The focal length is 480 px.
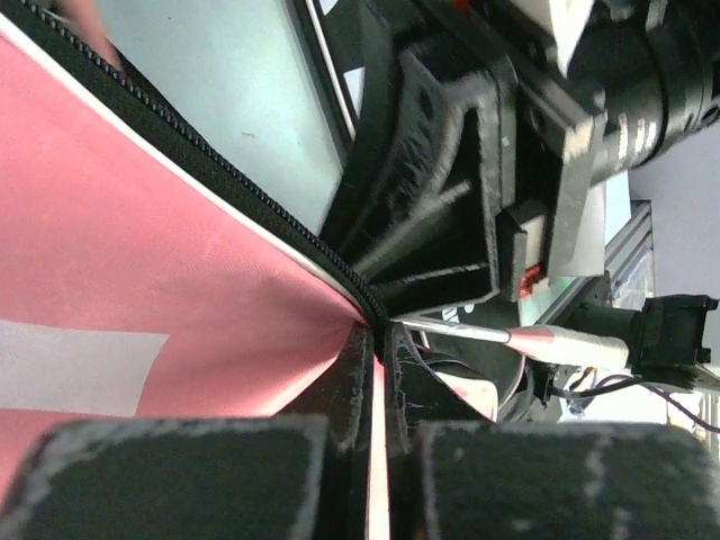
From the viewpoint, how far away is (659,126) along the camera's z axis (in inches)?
5.54

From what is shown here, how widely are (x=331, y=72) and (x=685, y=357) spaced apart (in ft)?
1.271

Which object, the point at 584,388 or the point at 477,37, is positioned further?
the point at 584,388

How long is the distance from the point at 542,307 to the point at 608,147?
0.365 meters

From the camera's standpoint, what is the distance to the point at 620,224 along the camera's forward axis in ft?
2.059

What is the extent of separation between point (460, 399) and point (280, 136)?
0.203m

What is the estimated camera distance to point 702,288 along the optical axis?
72.2cm

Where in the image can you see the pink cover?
(78,226)

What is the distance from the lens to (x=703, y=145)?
0.636 metres

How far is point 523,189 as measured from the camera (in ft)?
0.443

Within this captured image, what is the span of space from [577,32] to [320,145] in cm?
18.1

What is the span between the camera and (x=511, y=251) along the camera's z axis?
0.148 meters

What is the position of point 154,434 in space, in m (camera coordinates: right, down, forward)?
(-0.014, 0.011, 0.034)

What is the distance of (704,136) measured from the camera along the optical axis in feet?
2.069

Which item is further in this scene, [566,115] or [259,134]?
[259,134]

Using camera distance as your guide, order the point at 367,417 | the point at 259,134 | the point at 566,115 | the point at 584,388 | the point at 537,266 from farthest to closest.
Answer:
the point at 584,388 > the point at 259,134 > the point at 537,266 > the point at 566,115 > the point at 367,417

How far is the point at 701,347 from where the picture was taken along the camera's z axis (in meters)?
0.403

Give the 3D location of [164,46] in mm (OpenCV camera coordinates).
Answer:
(-84, -96, 213)
